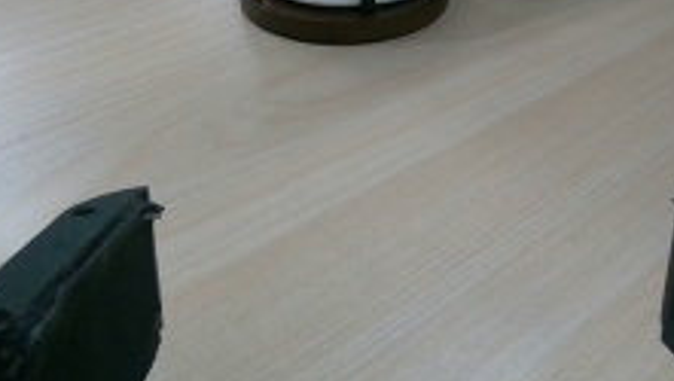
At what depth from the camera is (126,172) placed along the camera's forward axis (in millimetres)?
234

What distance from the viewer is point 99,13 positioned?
33.3 cm

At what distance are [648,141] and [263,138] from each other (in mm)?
143

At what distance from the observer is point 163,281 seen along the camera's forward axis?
19.5cm

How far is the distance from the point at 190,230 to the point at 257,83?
88 mm

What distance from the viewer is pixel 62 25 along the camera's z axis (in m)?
0.32

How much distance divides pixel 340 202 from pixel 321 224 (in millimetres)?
12

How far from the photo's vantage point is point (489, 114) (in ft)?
0.84

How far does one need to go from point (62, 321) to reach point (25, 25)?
0.30 metres

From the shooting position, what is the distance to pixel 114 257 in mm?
84

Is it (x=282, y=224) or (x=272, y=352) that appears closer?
(x=272, y=352)

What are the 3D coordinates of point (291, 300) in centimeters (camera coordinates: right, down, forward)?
(-1.3, 3.1, 18.9)

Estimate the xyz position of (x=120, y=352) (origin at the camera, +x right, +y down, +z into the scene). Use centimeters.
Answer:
(-2.8, 2.1, 8.6)

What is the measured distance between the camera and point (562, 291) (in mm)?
188

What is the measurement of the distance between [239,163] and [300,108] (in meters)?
0.04

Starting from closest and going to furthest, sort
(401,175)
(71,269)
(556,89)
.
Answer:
(71,269)
(401,175)
(556,89)

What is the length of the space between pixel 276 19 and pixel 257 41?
0.01 m

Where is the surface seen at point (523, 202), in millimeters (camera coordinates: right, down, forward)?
(62, 4, 217)

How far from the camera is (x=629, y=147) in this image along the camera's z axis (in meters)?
0.24

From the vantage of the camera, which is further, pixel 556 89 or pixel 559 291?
pixel 556 89

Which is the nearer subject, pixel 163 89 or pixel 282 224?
pixel 282 224

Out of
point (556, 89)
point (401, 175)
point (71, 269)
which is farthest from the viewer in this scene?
point (556, 89)

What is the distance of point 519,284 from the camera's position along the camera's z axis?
0.19m
